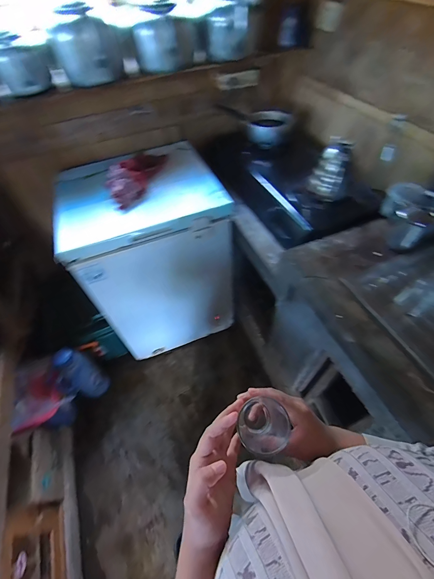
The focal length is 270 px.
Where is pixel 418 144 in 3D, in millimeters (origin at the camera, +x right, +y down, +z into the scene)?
(635, -457, 853)

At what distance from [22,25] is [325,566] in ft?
4.424

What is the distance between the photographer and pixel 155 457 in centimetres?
120.9

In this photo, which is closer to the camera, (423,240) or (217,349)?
(423,240)

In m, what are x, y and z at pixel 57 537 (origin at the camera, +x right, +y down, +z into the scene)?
(-0.571, 0.889, 0.970)

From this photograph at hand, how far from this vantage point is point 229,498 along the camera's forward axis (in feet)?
1.050

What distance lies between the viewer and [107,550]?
1026 millimetres

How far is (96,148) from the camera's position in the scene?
117.2 centimetres

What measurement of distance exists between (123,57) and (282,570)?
51.56 inches

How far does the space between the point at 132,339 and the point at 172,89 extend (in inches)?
42.81

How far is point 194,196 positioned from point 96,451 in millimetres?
1180

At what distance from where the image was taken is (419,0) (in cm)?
70.8

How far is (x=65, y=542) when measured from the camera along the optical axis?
0.983m

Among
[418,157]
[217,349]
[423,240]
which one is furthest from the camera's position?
[217,349]

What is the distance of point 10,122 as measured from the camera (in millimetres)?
977

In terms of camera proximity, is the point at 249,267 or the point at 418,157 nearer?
the point at 418,157

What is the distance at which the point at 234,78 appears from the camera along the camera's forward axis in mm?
1143

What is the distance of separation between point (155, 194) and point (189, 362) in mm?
870

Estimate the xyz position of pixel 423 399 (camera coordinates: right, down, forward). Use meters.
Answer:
(0.375, 0.200, 0.492)

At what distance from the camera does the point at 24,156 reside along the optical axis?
1.083 m

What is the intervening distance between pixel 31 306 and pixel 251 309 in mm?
1120

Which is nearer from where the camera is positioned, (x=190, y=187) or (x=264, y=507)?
(x=264, y=507)

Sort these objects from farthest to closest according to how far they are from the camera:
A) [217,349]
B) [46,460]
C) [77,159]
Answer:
[217,349]
[77,159]
[46,460]
